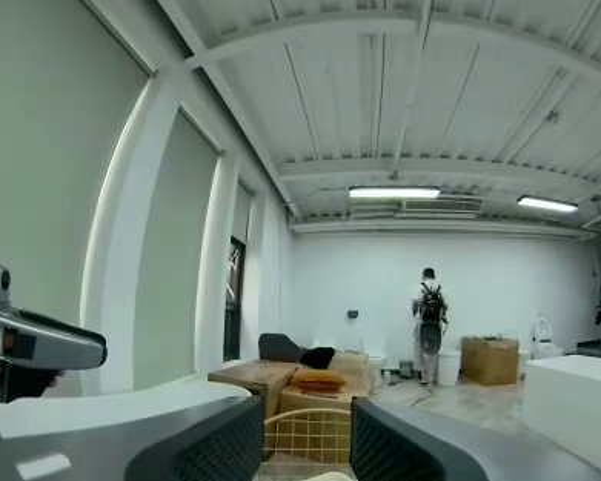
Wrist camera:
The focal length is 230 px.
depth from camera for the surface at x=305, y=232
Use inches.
167.2 inches
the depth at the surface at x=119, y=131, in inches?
46.2 inches
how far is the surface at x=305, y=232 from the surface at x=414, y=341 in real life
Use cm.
264.1 centimetres
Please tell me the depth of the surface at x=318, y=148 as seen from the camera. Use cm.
268.4 centimetres
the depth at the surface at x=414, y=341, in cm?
315.7 centimetres
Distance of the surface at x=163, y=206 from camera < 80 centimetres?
No
